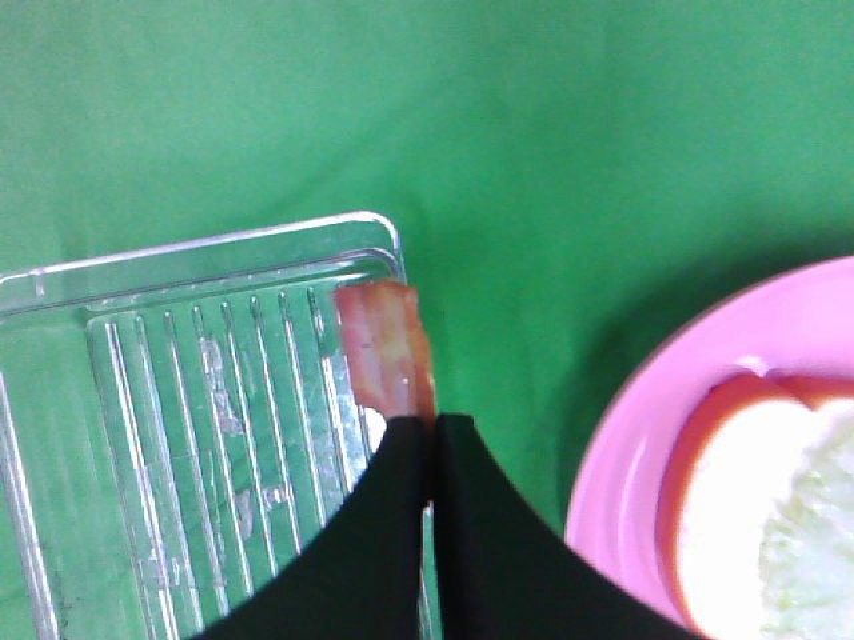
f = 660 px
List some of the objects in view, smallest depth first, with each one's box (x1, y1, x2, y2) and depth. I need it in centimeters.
1. white bread slice: [655, 373, 830, 640]; 22.0 cm
2. pink plate: [566, 257, 854, 623]; 22.2 cm
3. clear plastic tray: [0, 212, 404, 640]; 25.1 cm

